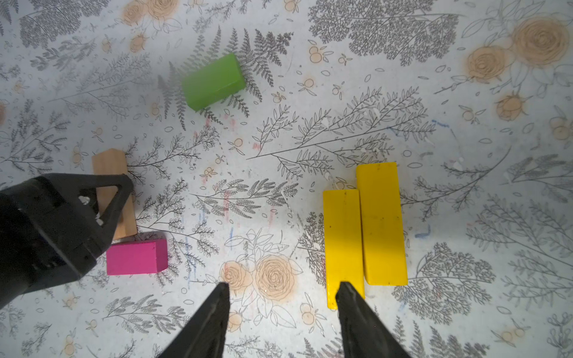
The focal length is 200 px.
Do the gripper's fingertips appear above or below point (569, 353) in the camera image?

above

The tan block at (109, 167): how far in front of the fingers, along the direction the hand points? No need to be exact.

14 cm

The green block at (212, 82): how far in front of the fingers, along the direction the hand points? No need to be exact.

15 cm

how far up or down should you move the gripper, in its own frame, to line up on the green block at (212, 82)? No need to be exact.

8 cm up

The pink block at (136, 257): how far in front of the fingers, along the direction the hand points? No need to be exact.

8 cm

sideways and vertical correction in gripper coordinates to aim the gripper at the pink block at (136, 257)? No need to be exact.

15 cm left, 7 cm down

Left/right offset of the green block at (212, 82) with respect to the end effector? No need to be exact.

7 cm left

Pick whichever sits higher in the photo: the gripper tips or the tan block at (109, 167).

the tan block at (109, 167)

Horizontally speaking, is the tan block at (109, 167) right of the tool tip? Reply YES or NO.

NO

